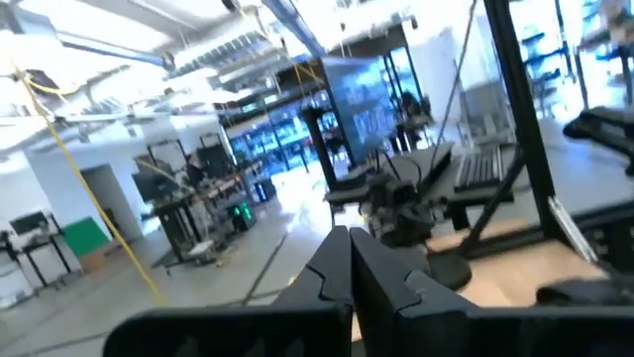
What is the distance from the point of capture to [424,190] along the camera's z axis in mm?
1182

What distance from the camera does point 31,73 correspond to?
11.227ft

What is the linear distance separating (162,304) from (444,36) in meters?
4.856

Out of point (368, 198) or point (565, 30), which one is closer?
point (368, 198)

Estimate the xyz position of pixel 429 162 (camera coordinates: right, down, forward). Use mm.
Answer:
(449, -80, 1310)

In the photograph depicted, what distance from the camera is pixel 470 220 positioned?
1.028 m

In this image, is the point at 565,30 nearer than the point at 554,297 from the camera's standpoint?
No

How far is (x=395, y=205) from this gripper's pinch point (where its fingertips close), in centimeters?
61.2

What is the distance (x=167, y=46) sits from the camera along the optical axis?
391.3 centimetres

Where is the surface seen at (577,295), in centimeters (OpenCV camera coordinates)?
(41.3, 18.1, 50.8)

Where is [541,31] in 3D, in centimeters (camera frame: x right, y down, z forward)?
(288.7, -195.7, 412.7)

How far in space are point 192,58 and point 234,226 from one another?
7.272ft

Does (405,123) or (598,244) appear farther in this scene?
(405,123)

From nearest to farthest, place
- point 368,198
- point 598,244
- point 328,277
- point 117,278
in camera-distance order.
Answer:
point 328,277, point 598,244, point 368,198, point 117,278

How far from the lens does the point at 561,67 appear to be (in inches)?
163.65

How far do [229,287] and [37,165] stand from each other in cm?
403.3

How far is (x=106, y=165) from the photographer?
198.64 inches

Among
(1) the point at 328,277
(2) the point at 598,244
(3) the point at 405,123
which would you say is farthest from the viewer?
(3) the point at 405,123

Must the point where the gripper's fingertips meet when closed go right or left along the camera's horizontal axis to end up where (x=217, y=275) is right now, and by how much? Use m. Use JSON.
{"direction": "left", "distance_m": 1.065}

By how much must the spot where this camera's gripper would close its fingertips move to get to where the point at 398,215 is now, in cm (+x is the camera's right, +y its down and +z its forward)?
(15.5, 5.2, 56.0)

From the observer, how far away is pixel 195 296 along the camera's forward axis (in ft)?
9.847

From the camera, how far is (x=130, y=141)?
510.4cm

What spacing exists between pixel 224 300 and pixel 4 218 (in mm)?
4069

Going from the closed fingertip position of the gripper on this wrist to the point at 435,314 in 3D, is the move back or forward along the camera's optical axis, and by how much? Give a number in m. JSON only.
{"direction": "back", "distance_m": 0.062}

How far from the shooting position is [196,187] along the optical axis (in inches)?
155.33

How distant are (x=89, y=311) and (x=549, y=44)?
6462 millimetres

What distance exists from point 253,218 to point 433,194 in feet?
12.834
